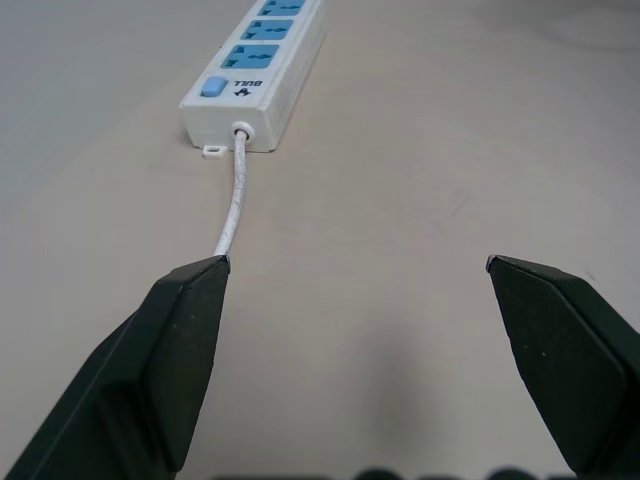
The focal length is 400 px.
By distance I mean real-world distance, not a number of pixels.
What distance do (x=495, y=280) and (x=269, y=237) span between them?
125 millimetres

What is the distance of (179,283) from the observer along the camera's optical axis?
7.5 centimetres

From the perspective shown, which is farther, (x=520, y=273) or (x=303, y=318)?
(x=303, y=318)

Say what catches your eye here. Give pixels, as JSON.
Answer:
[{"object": "cord", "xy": [238, 202]}]

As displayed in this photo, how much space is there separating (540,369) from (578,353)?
13mm

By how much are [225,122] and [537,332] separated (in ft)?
0.67

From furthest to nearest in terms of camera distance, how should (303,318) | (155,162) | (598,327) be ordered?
(155,162)
(303,318)
(598,327)

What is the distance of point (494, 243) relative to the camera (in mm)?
184

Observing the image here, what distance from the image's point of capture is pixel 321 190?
8.61 inches

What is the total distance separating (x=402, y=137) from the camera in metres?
0.24

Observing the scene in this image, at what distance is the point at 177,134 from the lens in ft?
0.89

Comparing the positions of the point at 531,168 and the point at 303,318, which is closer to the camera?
the point at 303,318

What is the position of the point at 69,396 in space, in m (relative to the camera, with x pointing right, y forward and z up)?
(-0.037, 0.058, -0.023)

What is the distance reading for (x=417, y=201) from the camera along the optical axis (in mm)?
207

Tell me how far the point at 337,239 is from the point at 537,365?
124mm

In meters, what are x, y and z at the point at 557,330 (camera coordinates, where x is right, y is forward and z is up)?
(0.044, 0.073, -0.017)

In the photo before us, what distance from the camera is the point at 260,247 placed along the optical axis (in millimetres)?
197

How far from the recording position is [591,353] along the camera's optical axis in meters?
0.06
